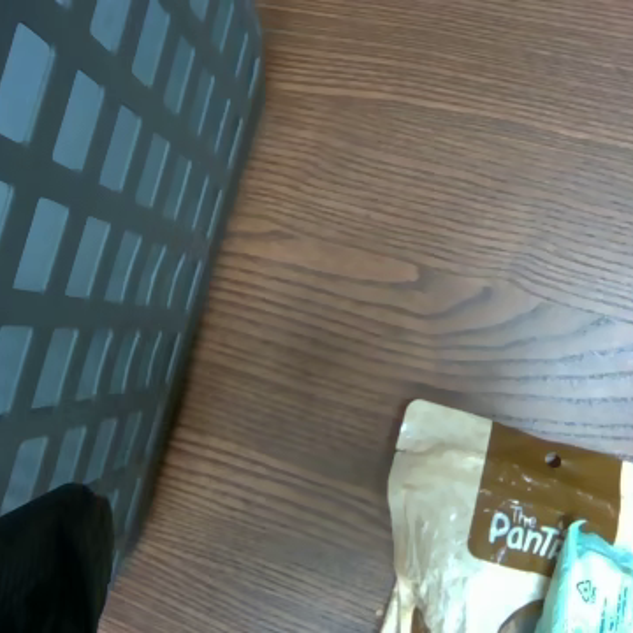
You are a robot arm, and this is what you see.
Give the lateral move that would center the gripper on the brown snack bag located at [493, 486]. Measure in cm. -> 5 to the right
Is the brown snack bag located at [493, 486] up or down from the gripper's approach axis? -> down
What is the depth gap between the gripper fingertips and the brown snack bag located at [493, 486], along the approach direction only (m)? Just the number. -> 0.14
